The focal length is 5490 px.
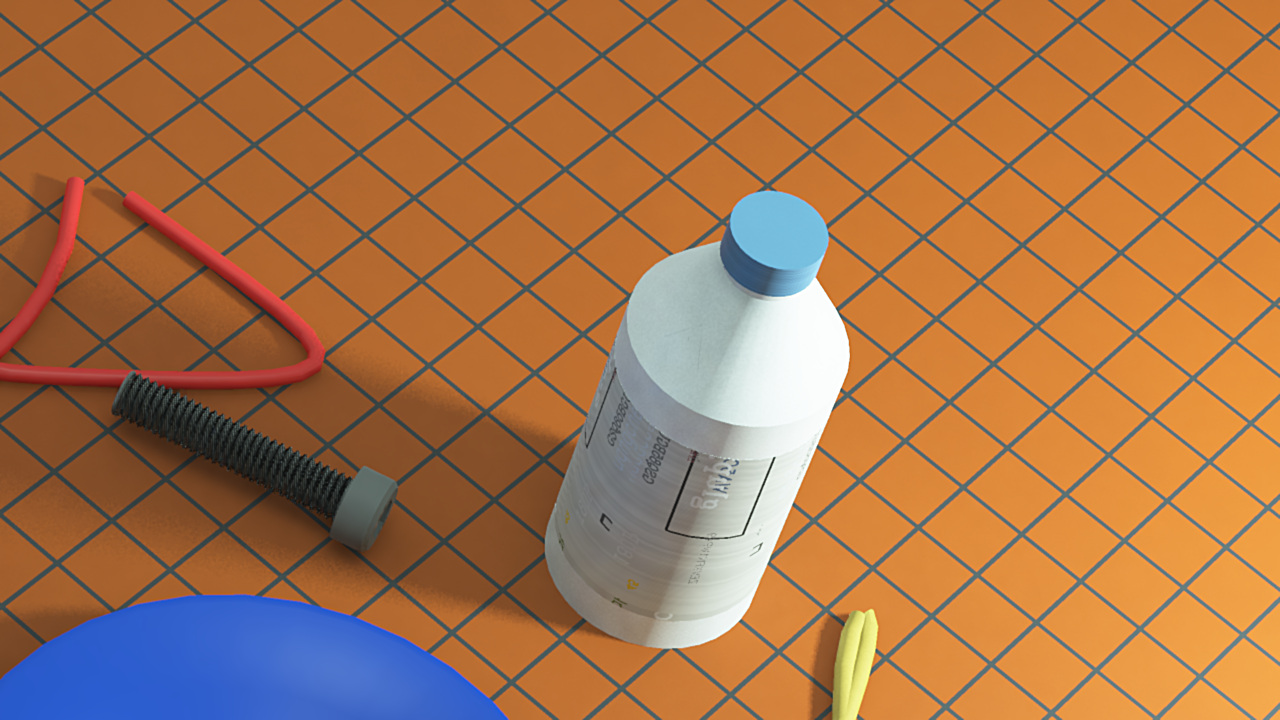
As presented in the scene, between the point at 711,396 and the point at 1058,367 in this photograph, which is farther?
the point at 1058,367

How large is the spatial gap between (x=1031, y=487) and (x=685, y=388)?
8.04 inches

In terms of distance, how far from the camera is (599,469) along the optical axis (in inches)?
66.32

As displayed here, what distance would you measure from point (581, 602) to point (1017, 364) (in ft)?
0.647

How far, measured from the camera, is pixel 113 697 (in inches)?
65.02

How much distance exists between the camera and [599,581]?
67.34 inches

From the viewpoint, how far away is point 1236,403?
184.6cm

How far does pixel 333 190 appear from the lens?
1812 millimetres

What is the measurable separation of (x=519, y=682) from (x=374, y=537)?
2.58 inches

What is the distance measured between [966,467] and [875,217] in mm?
106

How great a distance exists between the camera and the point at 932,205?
6.134 feet

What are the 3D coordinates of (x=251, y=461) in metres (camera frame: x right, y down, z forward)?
(-0.121, 0.032, 1.716)

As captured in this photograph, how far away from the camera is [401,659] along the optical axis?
167.6 cm

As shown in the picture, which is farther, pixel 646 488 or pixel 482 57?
pixel 482 57

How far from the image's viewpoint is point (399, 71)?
72.90 inches

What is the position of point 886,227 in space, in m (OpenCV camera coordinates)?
(0.083, -0.045, 1.859)
